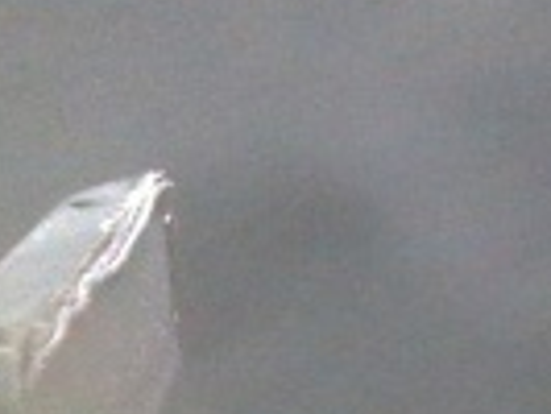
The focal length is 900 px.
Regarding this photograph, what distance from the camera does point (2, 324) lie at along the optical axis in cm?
7.2

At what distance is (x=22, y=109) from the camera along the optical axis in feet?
0.757

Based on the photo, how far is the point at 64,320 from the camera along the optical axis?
0.251ft

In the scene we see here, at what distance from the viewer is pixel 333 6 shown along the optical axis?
23.0 centimetres

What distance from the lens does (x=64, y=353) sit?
0.076m

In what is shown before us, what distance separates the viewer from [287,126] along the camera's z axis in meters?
0.215

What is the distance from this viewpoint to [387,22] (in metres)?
0.225

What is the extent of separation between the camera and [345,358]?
0.601 feet

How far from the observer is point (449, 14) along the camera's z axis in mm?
222
